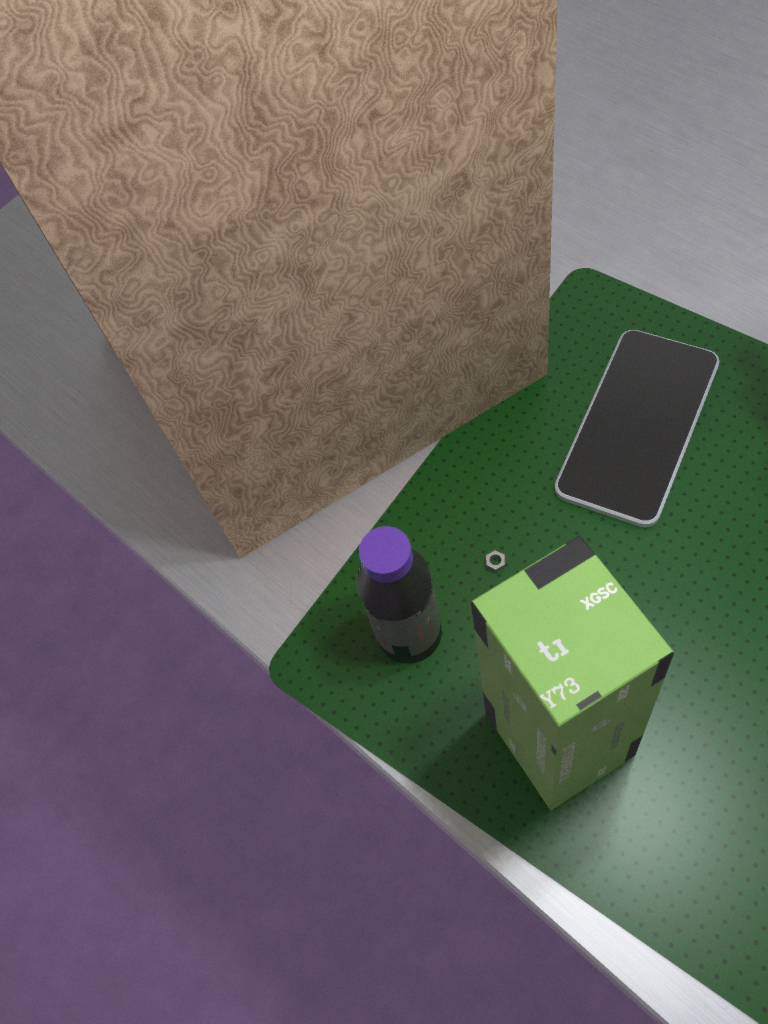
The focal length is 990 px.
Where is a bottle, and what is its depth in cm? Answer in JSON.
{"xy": [398, 596], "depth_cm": 58.5}
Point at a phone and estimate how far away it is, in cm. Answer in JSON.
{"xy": [637, 428], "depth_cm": 72.8}
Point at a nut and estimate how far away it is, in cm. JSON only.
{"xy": [495, 556], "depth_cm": 70.0}
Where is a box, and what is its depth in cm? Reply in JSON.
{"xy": [567, 669], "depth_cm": 46.1}
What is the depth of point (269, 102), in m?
0.446
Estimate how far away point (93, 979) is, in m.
1.285
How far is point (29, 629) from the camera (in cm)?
153.5
